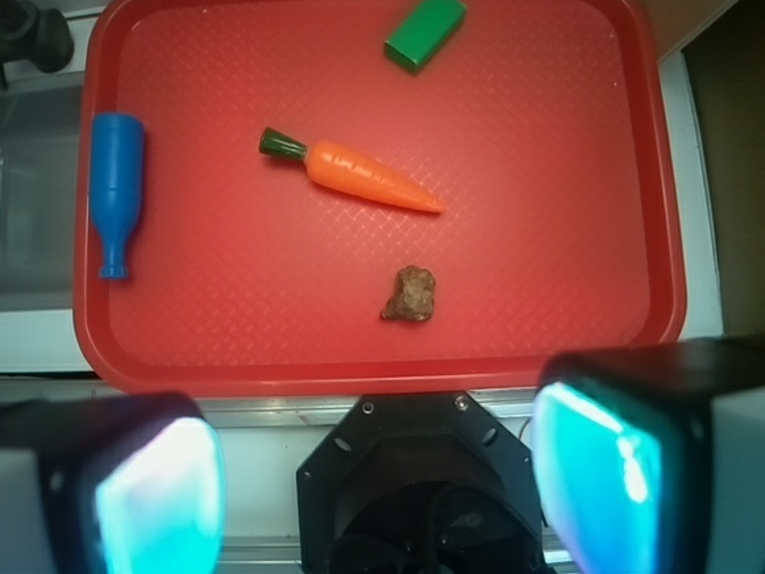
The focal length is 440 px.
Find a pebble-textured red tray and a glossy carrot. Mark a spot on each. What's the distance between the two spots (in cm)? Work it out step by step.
Pebble-textured red tray: at (533, 271), depth ≈ 30.5 cm
Glossy carrot: at (356, 173), depth ≈ 29.1 cm
Difference in the image plane ≈ 14.1 cm
Depth difference = 30.5 − 29.1 = 1.4 cm
Distance = √(difference in the image plane² + depth difference²) = √(14.1² + 1.4²) = 14.2 cm
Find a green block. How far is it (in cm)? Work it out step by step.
Position in the image: (424, 30)
Edge pixels: (409, 15), (441, 44)
Apparent span = √((441 − 409)² + (44 − 15)²) = 43 px
Real span ≈ 3.1 cm
Depth = focal length × real span / apparent span = 440 × 3.1 / 43 = 31.7 cm
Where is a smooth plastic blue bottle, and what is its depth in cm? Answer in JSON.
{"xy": [115, 190], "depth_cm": 28.0}
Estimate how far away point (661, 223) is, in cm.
30.2
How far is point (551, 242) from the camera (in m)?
0.31
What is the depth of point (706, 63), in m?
0.31
